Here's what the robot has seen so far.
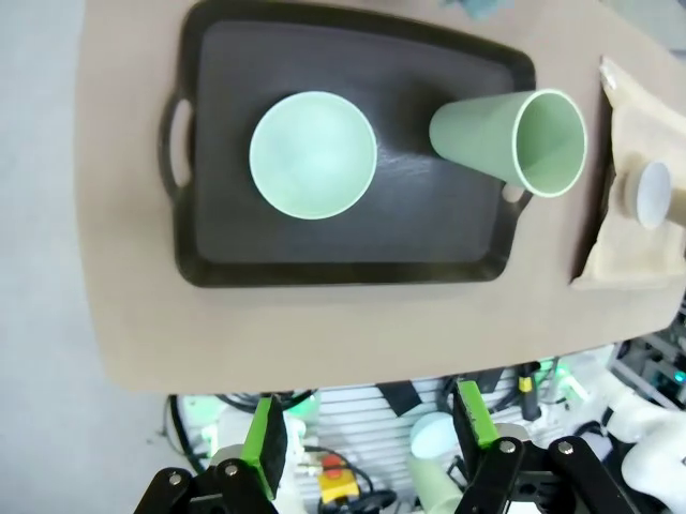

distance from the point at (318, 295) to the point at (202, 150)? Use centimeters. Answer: 22.0 cm
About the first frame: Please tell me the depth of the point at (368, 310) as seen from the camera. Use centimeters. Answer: 51.1 cm
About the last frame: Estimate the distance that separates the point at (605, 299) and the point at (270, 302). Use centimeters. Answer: 68.9 cm
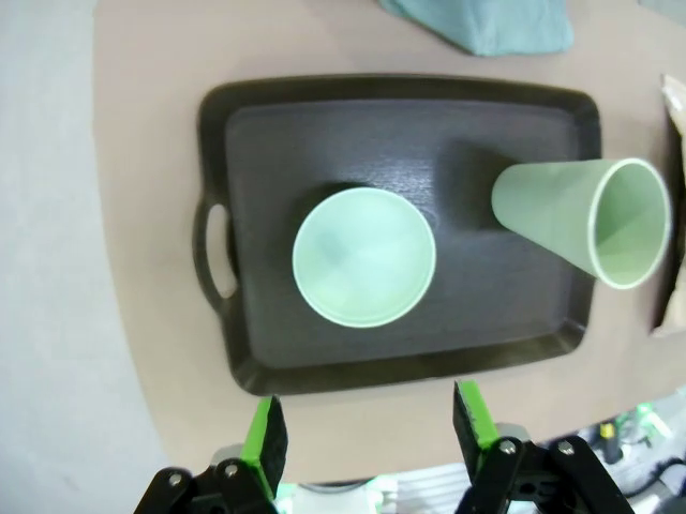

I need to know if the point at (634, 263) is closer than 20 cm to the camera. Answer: nope
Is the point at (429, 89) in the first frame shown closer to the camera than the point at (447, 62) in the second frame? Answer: nope
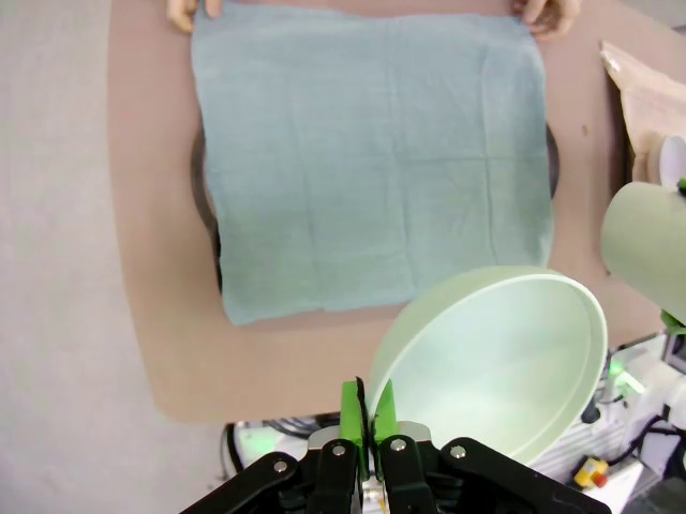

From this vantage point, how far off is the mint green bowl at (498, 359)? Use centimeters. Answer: 17.7 cm
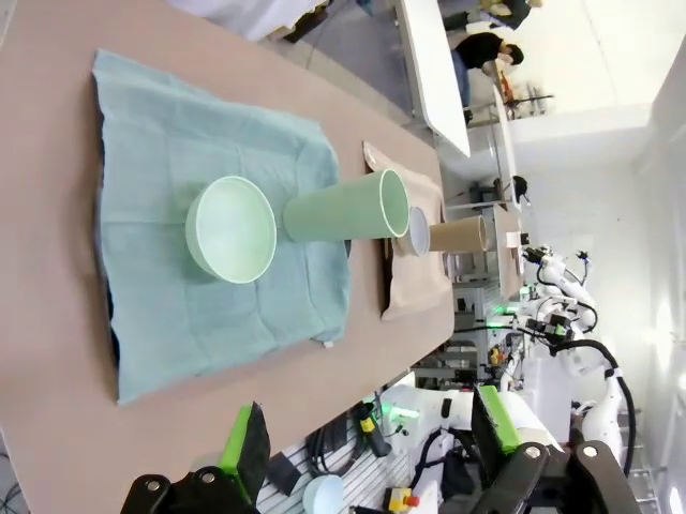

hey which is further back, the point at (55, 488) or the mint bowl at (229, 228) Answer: the mint bowl at (229, 228)
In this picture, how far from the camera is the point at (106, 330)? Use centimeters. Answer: 34.1 cm
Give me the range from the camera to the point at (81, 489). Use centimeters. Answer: 28.3 cm
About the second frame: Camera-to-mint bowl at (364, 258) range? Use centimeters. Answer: 35.1 cm
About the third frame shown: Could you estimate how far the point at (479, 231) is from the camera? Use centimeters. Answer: 49.2 cm
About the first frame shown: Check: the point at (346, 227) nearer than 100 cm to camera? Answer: yep
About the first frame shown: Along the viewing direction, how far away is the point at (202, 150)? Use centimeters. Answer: 36.4 cm
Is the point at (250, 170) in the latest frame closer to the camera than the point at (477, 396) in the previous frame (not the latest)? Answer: nope
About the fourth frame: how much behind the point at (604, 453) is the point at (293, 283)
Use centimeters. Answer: 51.1 cm
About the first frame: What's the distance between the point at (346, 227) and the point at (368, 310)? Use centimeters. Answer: 12.3 cm
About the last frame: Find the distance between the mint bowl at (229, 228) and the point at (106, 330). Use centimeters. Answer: 19.3 cm
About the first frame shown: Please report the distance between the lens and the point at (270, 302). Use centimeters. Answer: 45.5 cm
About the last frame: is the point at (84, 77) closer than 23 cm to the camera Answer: nope
